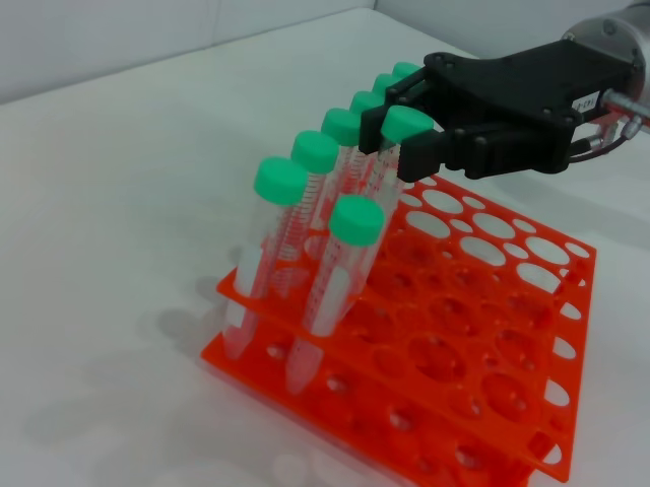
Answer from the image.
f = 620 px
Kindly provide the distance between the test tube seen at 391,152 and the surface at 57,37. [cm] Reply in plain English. The vector from the test tube seen at 391,152 to the surface at 57,37 has a length of 29.0 centimetres.
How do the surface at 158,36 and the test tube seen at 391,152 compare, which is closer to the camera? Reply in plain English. Of the surface at 158,36 and the test tube seen at 391,152, the lower depth value goes to the test tube seen at 391,152.
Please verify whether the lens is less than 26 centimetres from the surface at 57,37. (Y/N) N
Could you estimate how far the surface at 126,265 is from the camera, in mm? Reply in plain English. The surface at 126,265 has a depth from the camera of 354 millimetres.
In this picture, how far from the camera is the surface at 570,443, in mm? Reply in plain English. Measured from the camera, the surface at 570,443 is 273 millimetres away.
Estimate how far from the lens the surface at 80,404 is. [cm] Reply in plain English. The surface at 80,404 lies at roughly 27.9 centimetres from the camera.
